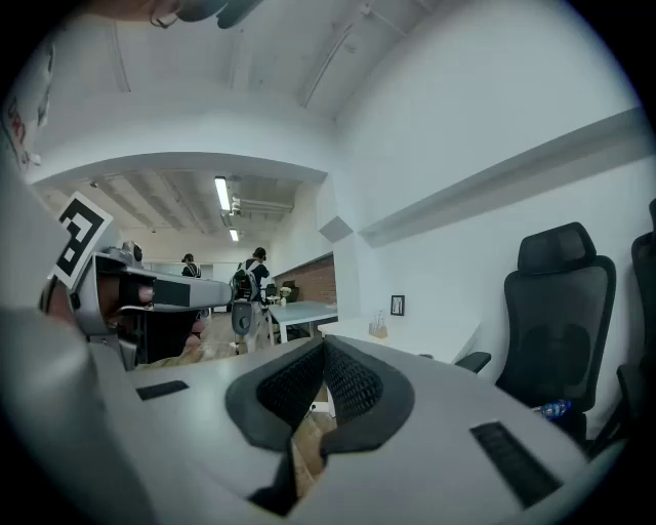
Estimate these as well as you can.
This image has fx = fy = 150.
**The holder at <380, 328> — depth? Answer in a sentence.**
I'd say 2.4 feet.

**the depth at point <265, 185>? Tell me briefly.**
About 9.2 feet.

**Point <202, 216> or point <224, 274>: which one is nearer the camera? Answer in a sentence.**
Pretty sure it's point <202, 216>.

